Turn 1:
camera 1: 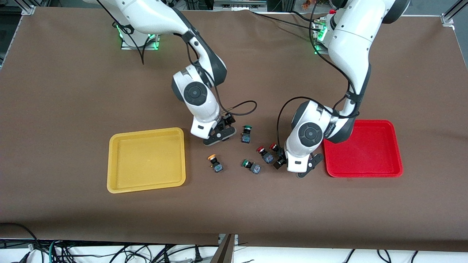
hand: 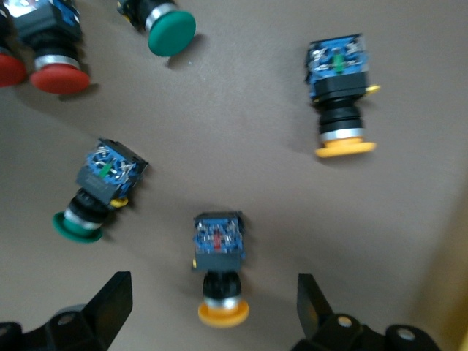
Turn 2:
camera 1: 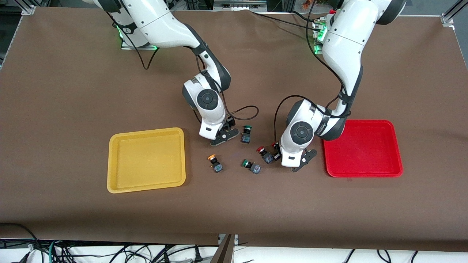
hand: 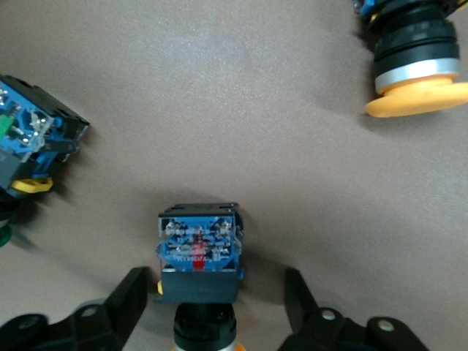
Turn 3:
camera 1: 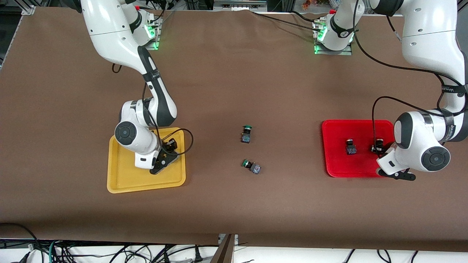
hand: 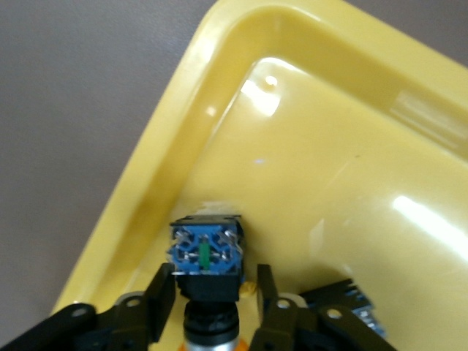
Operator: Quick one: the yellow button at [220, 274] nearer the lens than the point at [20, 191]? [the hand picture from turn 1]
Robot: yep
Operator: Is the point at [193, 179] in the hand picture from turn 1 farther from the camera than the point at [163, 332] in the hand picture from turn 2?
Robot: yep
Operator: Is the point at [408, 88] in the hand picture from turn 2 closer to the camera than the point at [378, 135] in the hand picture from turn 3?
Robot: yep
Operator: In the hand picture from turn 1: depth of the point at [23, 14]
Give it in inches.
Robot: 7.5in
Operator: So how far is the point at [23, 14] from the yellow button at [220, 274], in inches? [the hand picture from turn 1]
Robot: 8.8in
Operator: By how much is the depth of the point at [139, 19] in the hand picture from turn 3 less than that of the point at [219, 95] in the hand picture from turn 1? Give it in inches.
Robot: 2.4in
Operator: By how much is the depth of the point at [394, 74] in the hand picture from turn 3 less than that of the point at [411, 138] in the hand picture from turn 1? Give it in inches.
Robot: 3.0in
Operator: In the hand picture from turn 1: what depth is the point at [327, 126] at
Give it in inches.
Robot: 7.4in
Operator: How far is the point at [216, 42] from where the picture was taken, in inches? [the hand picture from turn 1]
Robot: 8.4in
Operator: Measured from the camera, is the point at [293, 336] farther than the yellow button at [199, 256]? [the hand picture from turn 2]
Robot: nope
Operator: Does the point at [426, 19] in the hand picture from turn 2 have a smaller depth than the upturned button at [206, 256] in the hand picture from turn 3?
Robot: yep
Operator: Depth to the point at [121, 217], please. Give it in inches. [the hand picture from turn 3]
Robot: 5.4in
